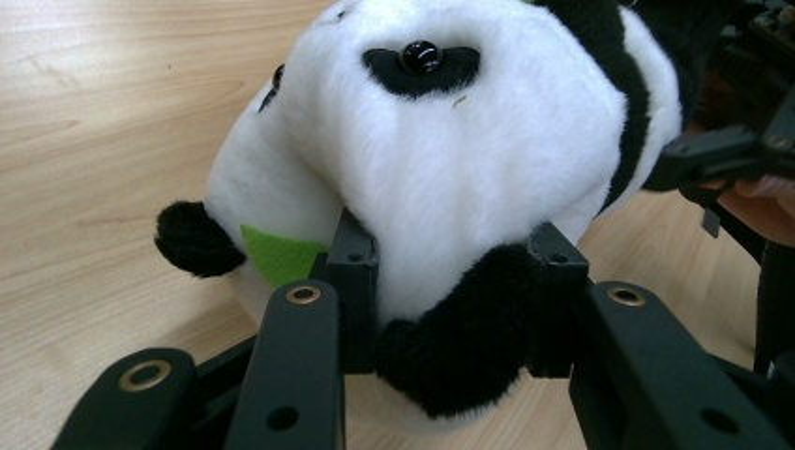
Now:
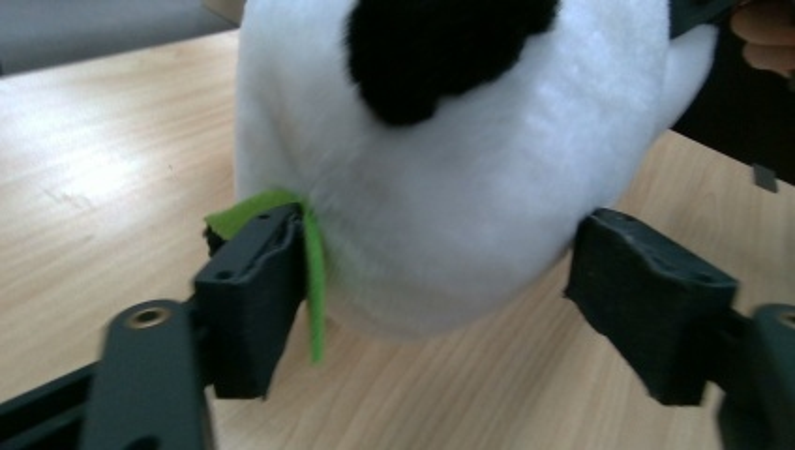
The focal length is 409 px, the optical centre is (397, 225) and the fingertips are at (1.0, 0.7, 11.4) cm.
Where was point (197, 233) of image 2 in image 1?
[189, 146]
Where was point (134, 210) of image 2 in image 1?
[125, 105]
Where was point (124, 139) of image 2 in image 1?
[122, 21]
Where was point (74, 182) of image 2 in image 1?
[61, 55]
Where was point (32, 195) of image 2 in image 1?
[13, 58]
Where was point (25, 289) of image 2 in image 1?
[1, 162]
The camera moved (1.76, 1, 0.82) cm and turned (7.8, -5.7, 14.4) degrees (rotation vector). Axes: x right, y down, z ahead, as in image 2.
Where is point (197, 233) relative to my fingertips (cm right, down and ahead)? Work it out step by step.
Match in image 1: (189, 146)
Lens distortion: small
Corrected for the turn = (189, 146) rotated by (-7.8, 5.7, -14.4) degrees = (234, 250)
Disparity in x = 234 - 197 = 37 px
Pixels from centre = 234 - 397 = -163 px
Depth = (focal length · move right - pixels from centre · move ahead) / disparity = (409 · 1.76 - (-163) · 0.82) / 37 = (719.84 - (-133.66)) / 37 = 853.5 / 37 = 23.1 cm
Right of the camera = (x - centre x) · depth / focal length = (197 - 397) · 23.1 / 409 = -11.3 cm
Down from the camera = (y - centre y) · depth / focal length = (233 - 225) · 23.1 / 409 = 0.5 cm
From the fingertips = (right, down, depth) - fingertips = (-11.3, 0.5, 23.1) - (1.0, 0.7, 11.4) = (-12.3, -0.2, 11.7) cm
If I closed now, would that point be between the fingertips? no
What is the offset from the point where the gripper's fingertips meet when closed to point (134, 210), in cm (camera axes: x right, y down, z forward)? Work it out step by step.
Match in image 1: (125, 105)
Lens distortion: small
Corrected for the turn = (125, 105) rotated by (-7.8, 5.7, -14.4) degrees = (172, 228)
Disparity in x = 172 - 134 = 38 px
Pixels from centre = 172 - 397 = -225 px
Depth = (focal length · move right - pixels from centre · move ahead) / disparity = (409 · 1.76 - (-225) · 0.82) / 38 = (719.84 - (-184.5)) / 38 = 904.34 / 38 = 23.8 cm
Right of the camera ≈ -15.5 cm
Down from the camera ≈ -0.8 cm
From the fingertips = (right, down, depth) - fingertips = (-15.5, -0.8, 23.8) - (1.0, 0.7, 11.4) = (-16.5, -1.5, 12.4) cm
If I closed now, would that point be between the fingertips? no
